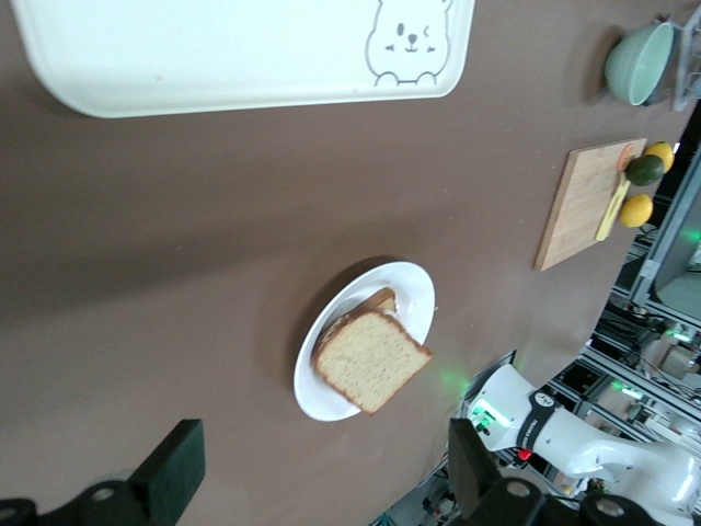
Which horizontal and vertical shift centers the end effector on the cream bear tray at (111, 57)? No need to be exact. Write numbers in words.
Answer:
left: fourteen centimetres / up: eighteen centimetres
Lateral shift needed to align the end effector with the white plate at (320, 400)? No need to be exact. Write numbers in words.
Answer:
left: three centimetres
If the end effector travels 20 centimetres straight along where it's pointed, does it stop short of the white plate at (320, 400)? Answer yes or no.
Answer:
yes
